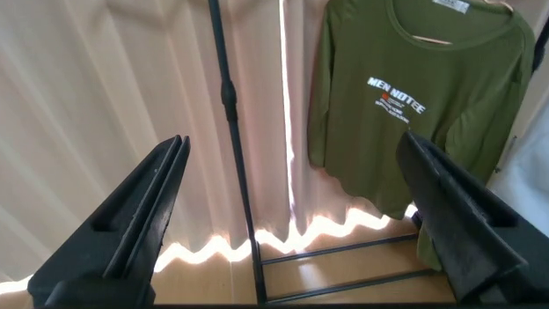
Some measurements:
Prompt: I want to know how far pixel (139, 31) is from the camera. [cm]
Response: About 67.1cm.

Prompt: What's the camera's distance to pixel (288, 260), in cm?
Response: About 120.5cm.

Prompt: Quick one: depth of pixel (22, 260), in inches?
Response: About 44.7in.

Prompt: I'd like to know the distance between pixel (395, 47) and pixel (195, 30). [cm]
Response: About 45.9cm.

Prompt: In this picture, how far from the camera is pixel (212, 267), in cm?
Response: About 125.4cm.

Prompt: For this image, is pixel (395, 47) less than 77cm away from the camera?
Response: Yes.

